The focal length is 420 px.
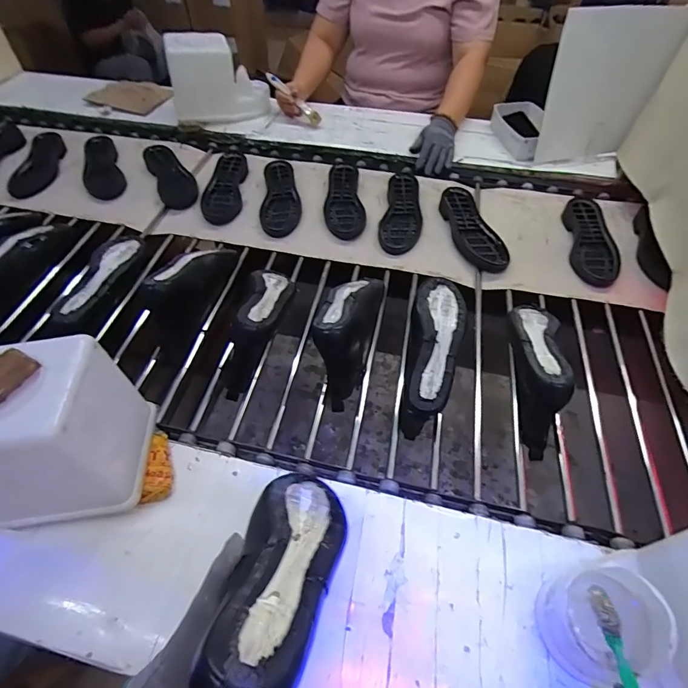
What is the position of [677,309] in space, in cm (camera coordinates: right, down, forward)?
(48.7, -5.1, 61.3)

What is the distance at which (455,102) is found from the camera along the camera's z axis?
1102mm

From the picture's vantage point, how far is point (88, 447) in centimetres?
43.4

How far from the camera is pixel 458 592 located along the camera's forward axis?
0.45 m

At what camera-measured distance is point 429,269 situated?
32.82 inches

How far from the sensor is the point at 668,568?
0.39 metres

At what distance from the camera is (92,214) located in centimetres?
92.9

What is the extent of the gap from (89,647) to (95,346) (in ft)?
1.00

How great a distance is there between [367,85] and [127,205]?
0.74m

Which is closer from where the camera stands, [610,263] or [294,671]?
[294,671]

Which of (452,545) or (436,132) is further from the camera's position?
(436,132)

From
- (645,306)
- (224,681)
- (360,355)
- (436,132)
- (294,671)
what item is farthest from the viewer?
(436,132)

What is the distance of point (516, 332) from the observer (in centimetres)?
64.1

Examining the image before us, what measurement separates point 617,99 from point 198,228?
0.98m

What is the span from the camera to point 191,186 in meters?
0.99

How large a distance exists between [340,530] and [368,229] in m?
0.67

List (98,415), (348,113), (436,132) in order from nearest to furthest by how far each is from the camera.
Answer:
(98,415), (436,132), (348,113)

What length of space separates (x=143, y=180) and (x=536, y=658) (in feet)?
3.77

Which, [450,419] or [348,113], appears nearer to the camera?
[450,419]

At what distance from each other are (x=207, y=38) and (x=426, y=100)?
0.61 m

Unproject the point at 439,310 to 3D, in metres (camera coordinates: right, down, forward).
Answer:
(0.150, -0.053, 0.656)

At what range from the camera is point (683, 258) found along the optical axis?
2.301ft

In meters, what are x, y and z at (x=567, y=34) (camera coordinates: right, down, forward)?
(0.456, -0.632, 0.856)
